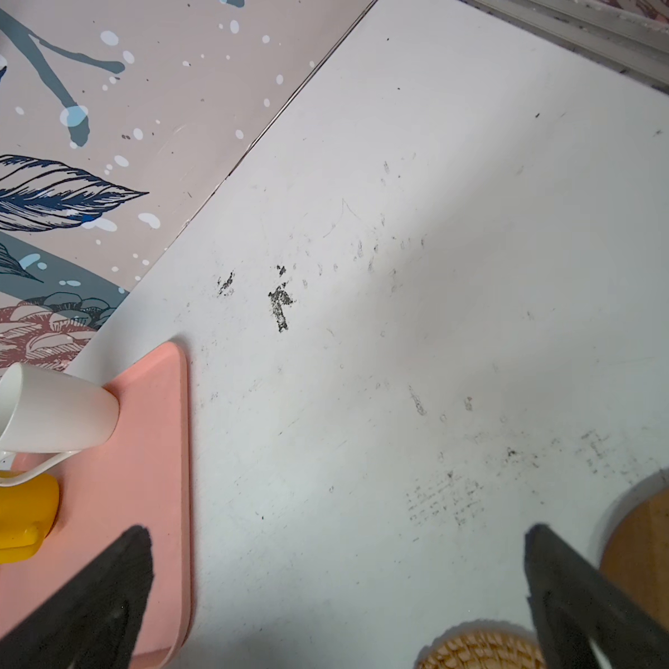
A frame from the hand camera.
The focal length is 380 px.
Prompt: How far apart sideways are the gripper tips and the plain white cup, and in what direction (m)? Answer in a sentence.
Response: Centering the tool tip on the plain white cup calls for a sideways translation of 0.283 metres left.

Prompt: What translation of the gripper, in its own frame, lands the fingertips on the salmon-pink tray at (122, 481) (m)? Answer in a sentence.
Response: Using the gripper's own axes, the move from the fingertips to the salmon-pink tray at (122, 481) is 0.224 metres left, 0.226 metres down and 0.227 metres forward.

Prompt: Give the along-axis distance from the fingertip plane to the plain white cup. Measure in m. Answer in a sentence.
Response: Moving straight along its axis, the tool tip reaches the level of the plain white cup after 0.242 metres.

